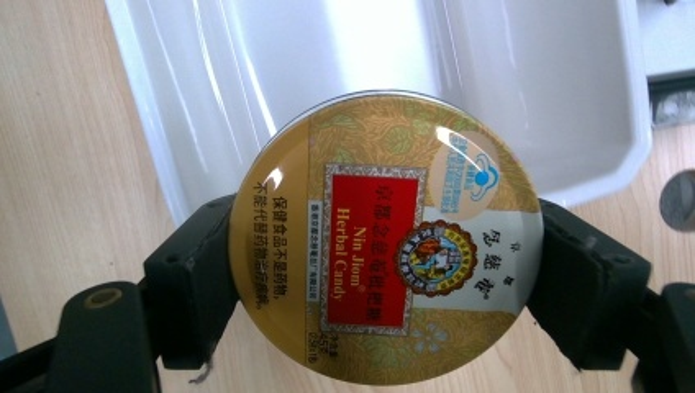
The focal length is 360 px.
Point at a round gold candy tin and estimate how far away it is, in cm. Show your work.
Pixel: (387, 226)
Edges: (320, 371), (452, 107)
Size in the image = sqrt((452 - 320)**2 + (371 - 107)**2) = 295 px
Real size ~ 6.8 cm
Depth = focal length * real size / size in the image = 360 * 6.8 / 295 = 8.3 cm
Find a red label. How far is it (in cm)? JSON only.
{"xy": [374, 200], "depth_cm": 7.6}
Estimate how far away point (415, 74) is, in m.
0.247
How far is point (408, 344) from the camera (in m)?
0.085
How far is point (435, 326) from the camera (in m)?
0.084
